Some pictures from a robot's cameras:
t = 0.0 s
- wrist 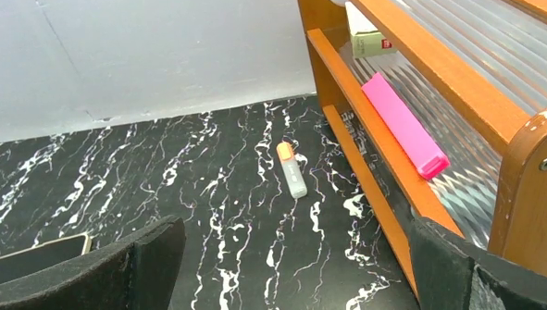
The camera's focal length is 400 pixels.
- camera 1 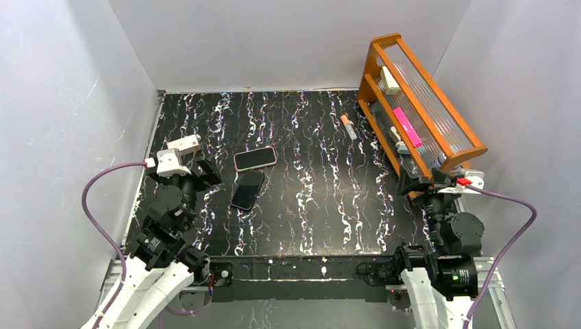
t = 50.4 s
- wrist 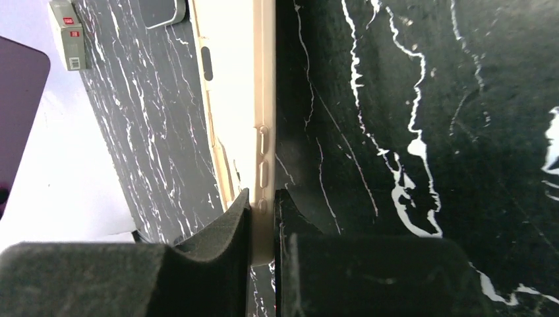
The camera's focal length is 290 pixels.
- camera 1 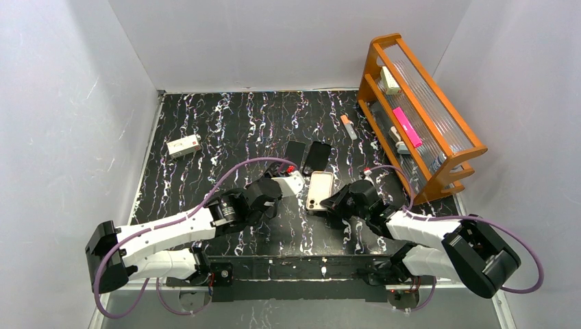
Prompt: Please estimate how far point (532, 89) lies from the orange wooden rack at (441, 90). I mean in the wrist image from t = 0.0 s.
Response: about 4.4 cm

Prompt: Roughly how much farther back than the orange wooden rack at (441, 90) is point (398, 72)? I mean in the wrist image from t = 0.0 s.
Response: about 26.5 cm

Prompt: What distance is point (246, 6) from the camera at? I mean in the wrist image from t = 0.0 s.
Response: about 70.1 cm

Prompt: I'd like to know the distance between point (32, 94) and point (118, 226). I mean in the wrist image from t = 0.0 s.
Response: about 41.4 cm

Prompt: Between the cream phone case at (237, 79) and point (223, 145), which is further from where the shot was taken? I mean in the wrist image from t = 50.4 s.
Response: point (223, 145)

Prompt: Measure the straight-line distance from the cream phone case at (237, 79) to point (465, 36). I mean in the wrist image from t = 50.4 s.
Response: about 11.1 cm

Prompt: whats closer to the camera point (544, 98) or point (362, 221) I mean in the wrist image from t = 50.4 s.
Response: point (544, 98)

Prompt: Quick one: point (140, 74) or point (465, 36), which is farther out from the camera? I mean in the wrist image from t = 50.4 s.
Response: point (140, 74)

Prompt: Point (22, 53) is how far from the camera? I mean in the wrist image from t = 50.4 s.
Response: about 18.8 cm

